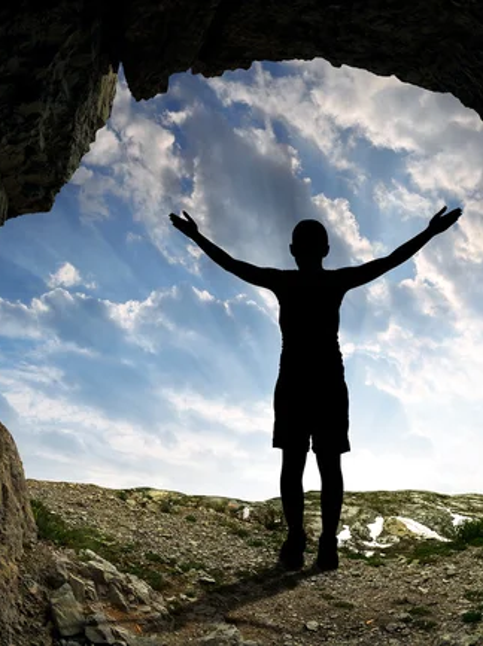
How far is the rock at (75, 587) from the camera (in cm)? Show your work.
Edges: (70, 574), (85, 602)
Real size ≈ 38.9 cm
Size in the image = √((85 − 70)² + (602 − 574)²) = 32 px
Focal length ≈ 600 px
Distance from the camera = focal length × real size / size in the image = 600 × 38.9 / 32 = 729.4 cm
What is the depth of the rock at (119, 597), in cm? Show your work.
Edges: (107, 585), (127, 611)
Real size ≈ 40.9 cm
Size in the image = √((127 − 107)² + (611 − 585)²) = 33 px
Distance from the camera = focal length × real size / size in the image = 600 × 40.9 / 33 = 743.6 cm
